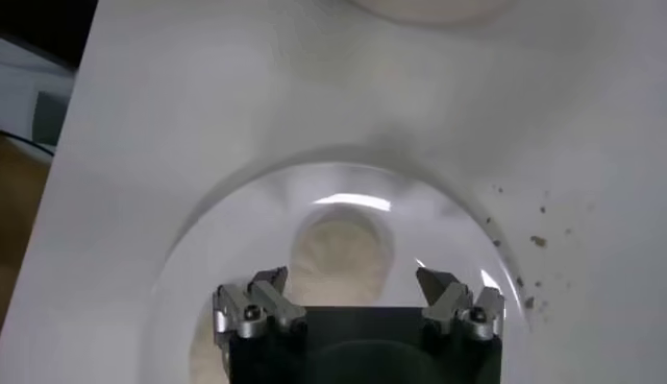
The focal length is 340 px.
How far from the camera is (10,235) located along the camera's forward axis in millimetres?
1015

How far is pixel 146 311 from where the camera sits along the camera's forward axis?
0.898 ft

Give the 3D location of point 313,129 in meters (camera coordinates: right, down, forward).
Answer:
(-0.022, -0.058, 0.315)

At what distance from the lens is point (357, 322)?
0.501 feet

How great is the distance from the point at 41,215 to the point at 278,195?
0.209m

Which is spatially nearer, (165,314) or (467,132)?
(165,314)

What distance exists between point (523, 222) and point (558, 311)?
86mm

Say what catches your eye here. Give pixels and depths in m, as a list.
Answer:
- baozi (343, 244): 0.299 m

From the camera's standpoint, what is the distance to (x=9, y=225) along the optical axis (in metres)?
1.017

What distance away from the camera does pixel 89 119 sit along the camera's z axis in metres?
0.306

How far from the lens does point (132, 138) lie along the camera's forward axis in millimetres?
306

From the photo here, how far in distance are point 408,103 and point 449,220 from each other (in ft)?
0.377

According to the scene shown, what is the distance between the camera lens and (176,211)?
301mm

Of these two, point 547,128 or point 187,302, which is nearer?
point 187,302

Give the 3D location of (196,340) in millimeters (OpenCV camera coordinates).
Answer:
(-118, 123, 284)

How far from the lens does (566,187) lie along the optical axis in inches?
12.63

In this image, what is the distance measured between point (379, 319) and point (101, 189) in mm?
277

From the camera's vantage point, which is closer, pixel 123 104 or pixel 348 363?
pixel 348 363
